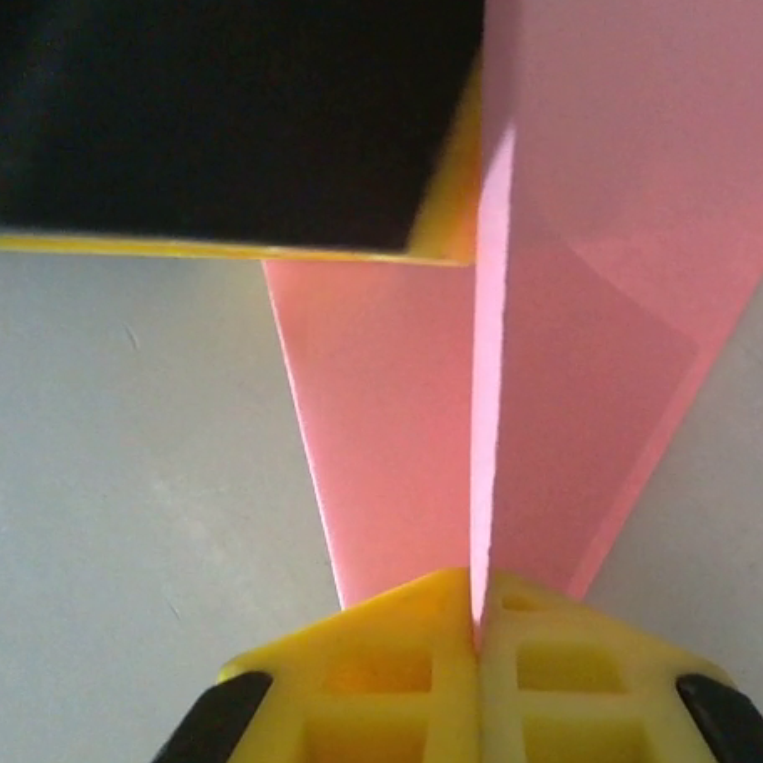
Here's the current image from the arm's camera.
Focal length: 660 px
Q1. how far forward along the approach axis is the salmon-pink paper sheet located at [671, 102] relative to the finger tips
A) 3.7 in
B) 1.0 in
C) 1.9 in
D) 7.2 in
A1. C)

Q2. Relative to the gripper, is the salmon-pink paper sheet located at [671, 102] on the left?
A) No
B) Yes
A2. A)

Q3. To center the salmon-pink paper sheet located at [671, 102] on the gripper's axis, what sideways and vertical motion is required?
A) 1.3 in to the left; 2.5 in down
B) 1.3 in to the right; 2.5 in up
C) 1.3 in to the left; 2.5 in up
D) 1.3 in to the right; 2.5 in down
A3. B)

